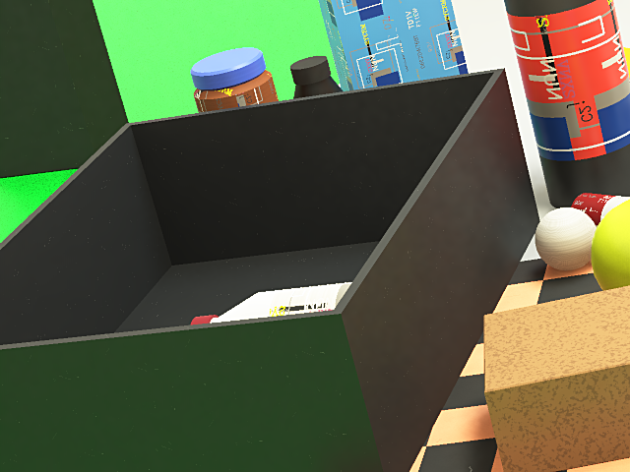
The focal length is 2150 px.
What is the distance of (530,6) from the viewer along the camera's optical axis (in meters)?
1.509

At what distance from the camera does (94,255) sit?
5.066 feet

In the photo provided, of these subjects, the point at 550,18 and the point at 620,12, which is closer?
the point at 550,18

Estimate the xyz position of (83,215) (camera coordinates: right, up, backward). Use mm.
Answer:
(-165, 14, -1535)

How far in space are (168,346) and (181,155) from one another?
16.64 inches

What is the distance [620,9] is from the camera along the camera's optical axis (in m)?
2.016

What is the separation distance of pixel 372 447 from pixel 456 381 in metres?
0.154

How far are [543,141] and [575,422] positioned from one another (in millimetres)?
408

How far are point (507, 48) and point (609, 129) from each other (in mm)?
464

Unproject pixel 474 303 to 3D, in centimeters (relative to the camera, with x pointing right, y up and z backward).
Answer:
(10.4, -4.4, -139.4)

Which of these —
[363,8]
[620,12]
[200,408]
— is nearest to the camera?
[200,408]

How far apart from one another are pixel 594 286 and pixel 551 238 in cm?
4.4

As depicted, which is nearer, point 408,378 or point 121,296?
point 408,378

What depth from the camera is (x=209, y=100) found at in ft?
5.321

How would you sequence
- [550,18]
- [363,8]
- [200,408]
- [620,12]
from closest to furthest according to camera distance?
1. [200,408]
2. [550,18]
3. [363,8]
4. [620,12]

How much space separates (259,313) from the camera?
54.87 inches

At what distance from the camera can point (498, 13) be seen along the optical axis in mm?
2109

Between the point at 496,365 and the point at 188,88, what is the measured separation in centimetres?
363.1

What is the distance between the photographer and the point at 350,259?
62.12 inches

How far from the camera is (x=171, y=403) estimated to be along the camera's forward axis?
1230mm

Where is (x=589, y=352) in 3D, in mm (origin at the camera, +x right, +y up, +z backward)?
(152, -65, -1197)

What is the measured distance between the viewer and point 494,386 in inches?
46.70
